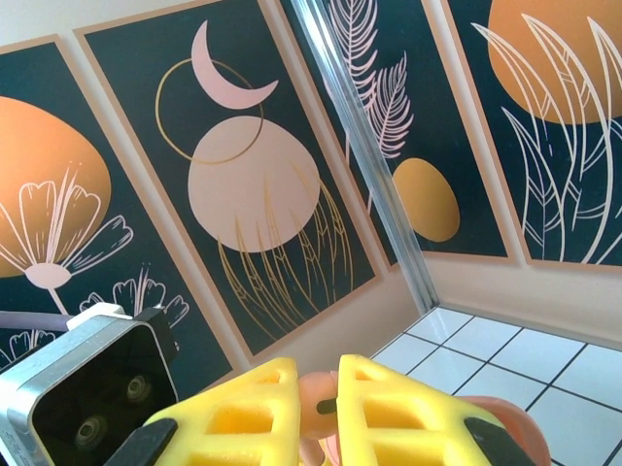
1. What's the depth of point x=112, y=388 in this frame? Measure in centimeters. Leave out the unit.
11.6
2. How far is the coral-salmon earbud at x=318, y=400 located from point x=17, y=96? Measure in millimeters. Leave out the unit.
686
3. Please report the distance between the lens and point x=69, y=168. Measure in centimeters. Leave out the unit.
59.1
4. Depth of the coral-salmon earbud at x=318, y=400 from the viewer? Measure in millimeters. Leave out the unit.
86
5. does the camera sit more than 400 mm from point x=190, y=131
Yes
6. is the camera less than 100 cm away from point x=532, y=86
Yes
